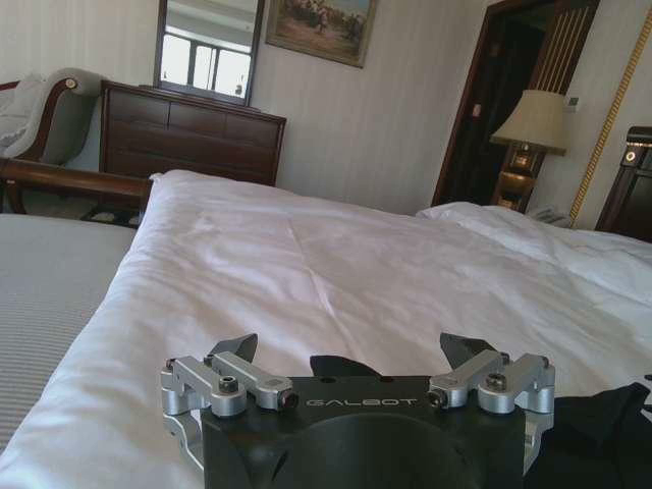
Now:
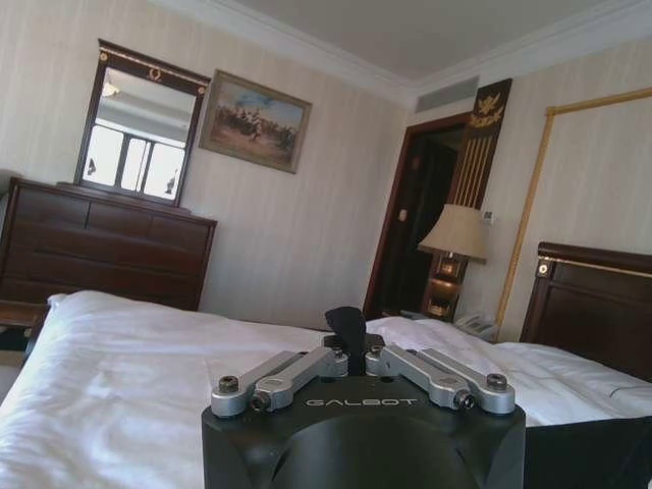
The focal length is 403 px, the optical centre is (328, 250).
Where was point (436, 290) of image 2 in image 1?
[507, 184]
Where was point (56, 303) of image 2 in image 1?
[157, 178]
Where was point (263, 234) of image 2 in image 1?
[331, 133]
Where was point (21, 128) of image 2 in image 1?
[102, 33]
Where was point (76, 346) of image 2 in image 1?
[180, 202]
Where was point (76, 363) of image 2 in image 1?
[183, 211]
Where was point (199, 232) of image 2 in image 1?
[269, 130]
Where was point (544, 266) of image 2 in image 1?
[632, 153]
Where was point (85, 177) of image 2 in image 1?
[162, 79]
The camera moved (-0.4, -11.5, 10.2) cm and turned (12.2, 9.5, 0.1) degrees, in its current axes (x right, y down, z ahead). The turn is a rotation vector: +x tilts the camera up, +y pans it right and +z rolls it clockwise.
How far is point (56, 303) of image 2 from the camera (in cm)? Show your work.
Same point in image 1: (157, 178)
Lens distortion: small
Corrected for the turn = (157, 178) rotated by (-12.2, -9.5, -0.1) degrees = (75, 263)
Disparity in y = 263 - 303 = -40 px
Pixels from centre = 263 - 250 = 13 px
Depth = (focal length × move down - pixels from centre × move ahead) / disparity = (403 × (-11.5) - 13 × 10.2) / (-40) = (-4634.5 - 132.6) / (-40) = -4767.1 / (-40) = 119.2 cm
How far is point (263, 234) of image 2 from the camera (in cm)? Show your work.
Same point in image 1: (331, 133)
Lens distortion: small
Corrected for the turn = (331, 133) rotated by (-12.2, -9.5, -0.1) degrees = (264, 221)
Disparity in y = 221 - 234 = -13 px
Pixels from centre = 221 - 250 = -29 px
Depth = (focal length × move down - pixels from centre × move ahead) / disparity = (403 × (-11.5) - (-29) × 10.2) / (-13) = (-4634.5 - (-295.8)) / (-13) = -4338.7 / (-13) = 333.7 cm
